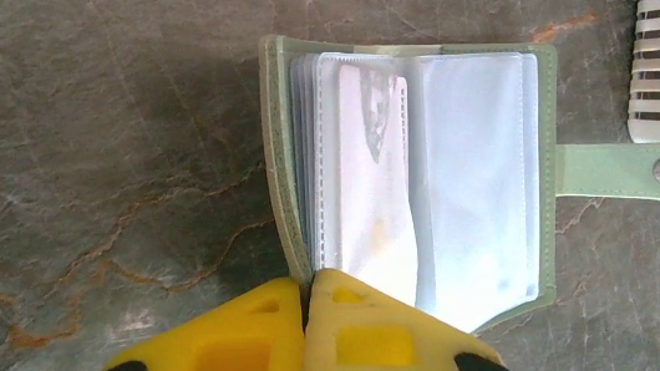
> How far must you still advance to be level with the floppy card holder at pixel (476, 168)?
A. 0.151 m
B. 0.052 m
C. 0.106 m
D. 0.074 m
D
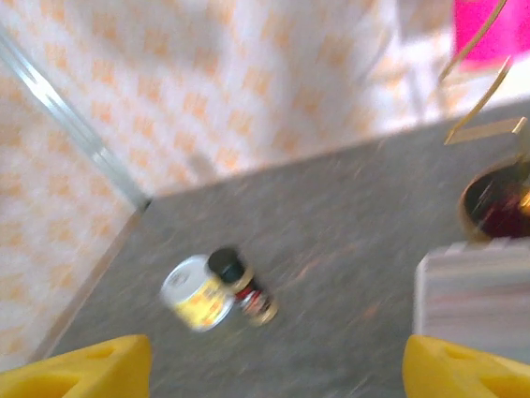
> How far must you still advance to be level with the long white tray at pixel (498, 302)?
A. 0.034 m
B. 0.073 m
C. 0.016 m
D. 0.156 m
D
